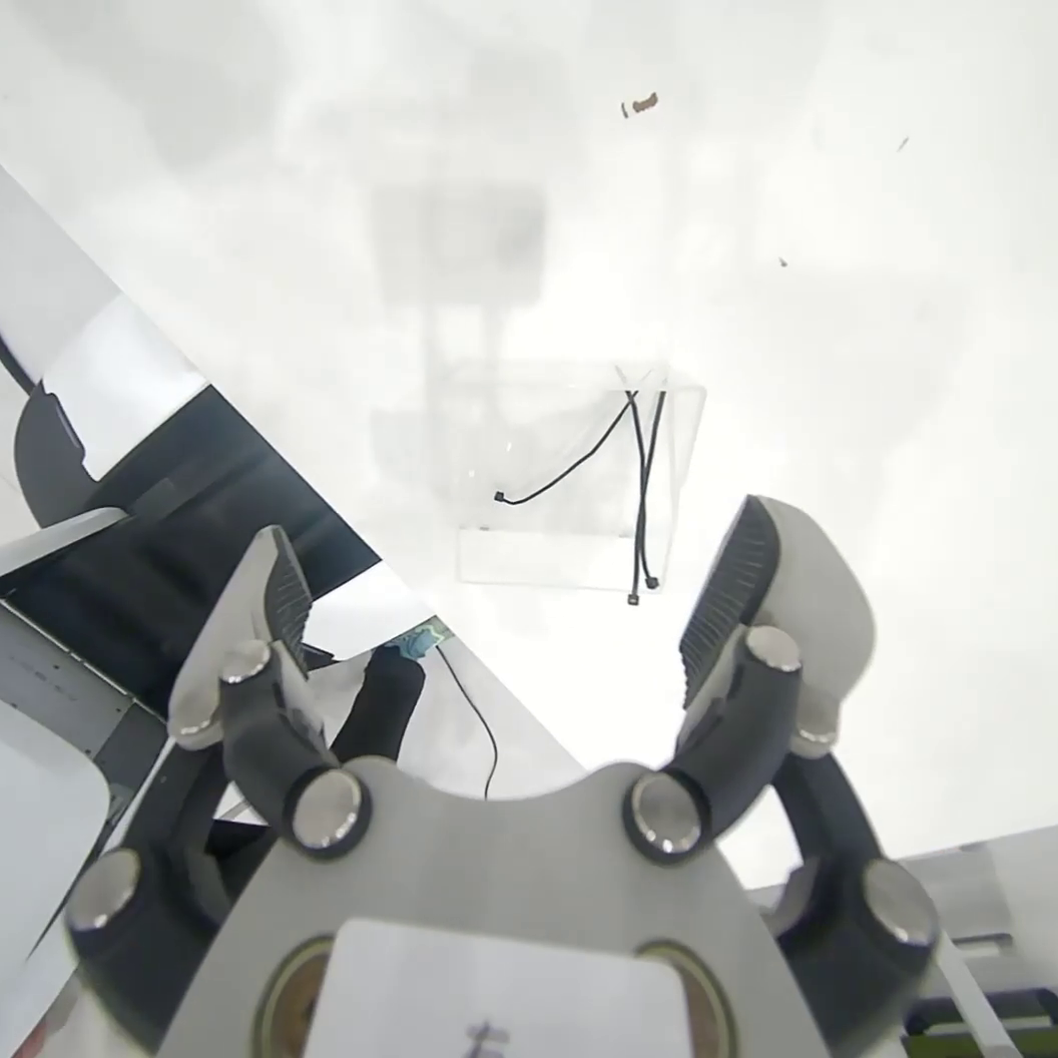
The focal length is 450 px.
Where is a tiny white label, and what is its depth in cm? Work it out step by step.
Pixel: (400, 990)
Endpoints: (323, 988), (681, 988)
Size in pixels = 681 - 323 = 358 px
Real size: about 3.6 cm
Depth = focal length * real size / size in pixels = 450 * 3.6 / 358 = 4.5 cm
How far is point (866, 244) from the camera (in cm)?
16.8
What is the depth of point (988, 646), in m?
0.245
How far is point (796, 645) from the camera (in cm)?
7.0
